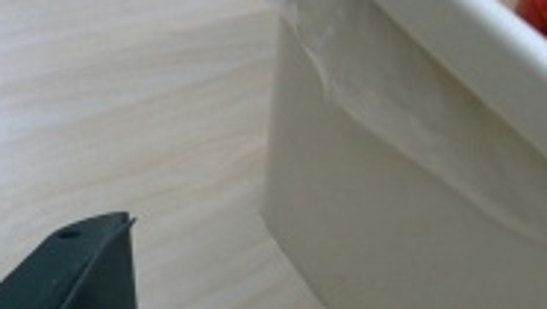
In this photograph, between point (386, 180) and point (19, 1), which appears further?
point (19, 1)

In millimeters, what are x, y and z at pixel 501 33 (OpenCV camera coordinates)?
(47, -25, 131)

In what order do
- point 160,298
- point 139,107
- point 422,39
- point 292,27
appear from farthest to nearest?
1. point 139,107
2. point 160,298
3. point 292,27
4. point 422,39

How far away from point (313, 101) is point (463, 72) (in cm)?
7.4

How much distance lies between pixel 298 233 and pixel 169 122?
0.099 meters

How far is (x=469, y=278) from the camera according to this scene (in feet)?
0.564

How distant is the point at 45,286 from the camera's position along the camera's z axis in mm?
76

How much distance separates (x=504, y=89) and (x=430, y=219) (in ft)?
0.175

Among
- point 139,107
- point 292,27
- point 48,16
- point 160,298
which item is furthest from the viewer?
point 48,16

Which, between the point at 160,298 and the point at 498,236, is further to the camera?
the point at 160,298

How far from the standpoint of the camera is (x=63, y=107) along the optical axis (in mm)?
311

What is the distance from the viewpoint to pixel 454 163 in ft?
0.504

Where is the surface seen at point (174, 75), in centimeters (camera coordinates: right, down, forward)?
(-5.0, -4.0, 33.9)

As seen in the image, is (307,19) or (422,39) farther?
(307,19)

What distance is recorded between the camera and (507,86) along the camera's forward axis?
132 mm

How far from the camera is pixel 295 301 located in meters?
0.253

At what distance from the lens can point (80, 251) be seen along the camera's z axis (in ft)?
0.283

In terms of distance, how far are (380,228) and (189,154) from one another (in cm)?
12.7

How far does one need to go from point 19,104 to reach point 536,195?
0.248 meters

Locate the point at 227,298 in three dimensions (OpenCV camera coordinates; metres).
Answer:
(-0.018, 0.057, 0.250)

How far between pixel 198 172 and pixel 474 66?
0.177 m

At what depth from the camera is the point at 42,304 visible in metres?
0.072

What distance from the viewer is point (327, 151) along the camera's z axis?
8.31 inches
